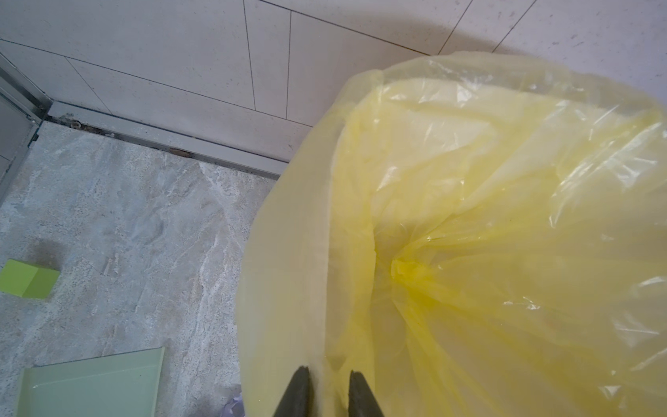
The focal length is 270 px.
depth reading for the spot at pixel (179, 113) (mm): 350
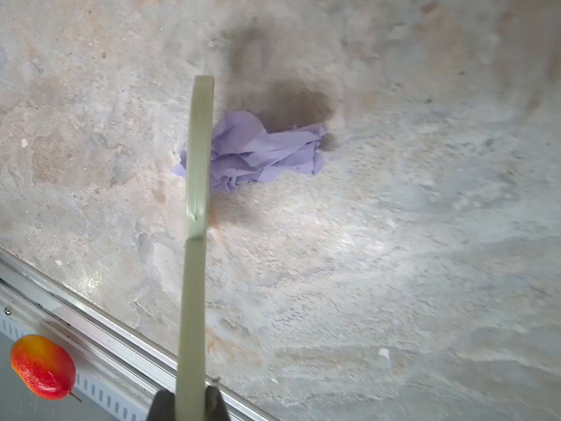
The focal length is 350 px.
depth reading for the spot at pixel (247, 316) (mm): 255
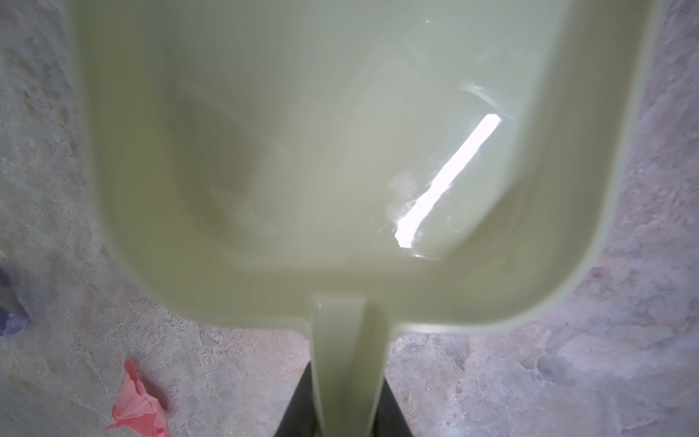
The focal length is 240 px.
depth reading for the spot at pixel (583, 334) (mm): 136
